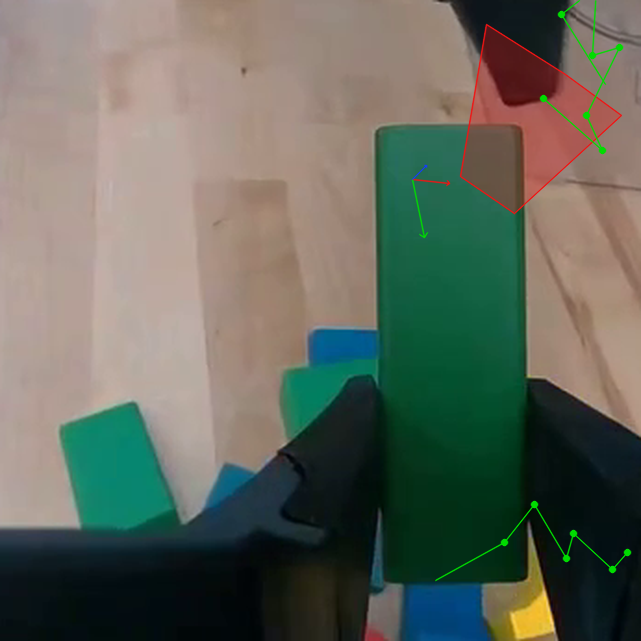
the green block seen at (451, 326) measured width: 23mm
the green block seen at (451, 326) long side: 72mm
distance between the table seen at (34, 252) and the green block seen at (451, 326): 245mm
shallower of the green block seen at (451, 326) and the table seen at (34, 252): the green block
